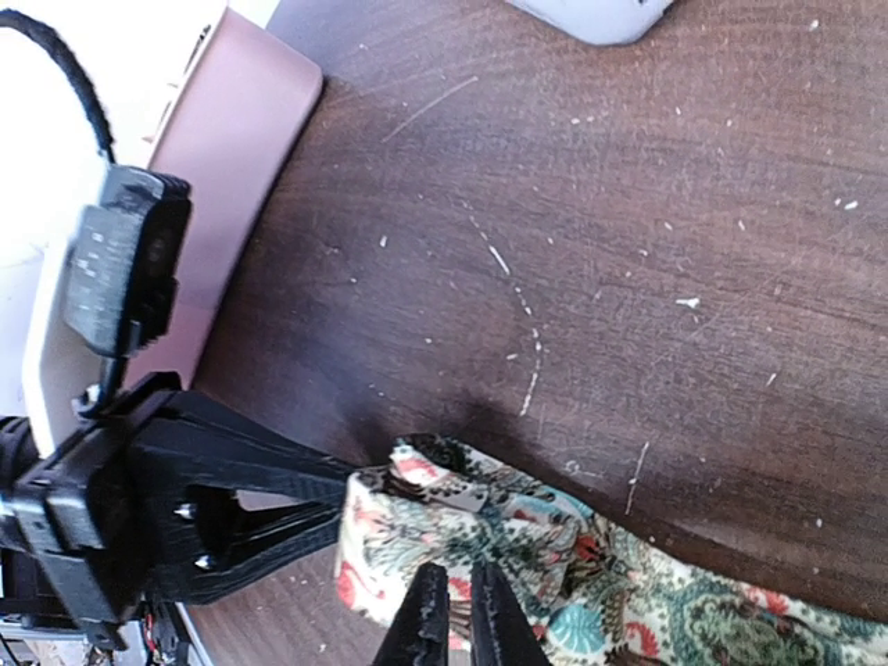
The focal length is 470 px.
* **the patterned fabric at (605, 600) lateral position vs fingertips:** Right by 3.7 cm
* **the patterned fabric at (605, 600) height off gripper centerline, wrist view:** Down by 1.4 cm
